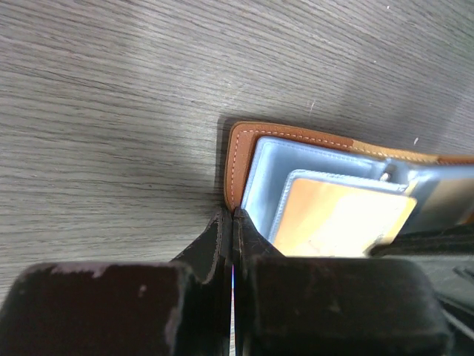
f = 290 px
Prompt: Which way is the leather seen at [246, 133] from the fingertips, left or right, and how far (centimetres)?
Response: From here, 0.7 cm to the right.

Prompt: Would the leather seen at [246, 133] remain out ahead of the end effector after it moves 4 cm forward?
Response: nope

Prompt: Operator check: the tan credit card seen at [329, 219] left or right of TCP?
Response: I'd say right.

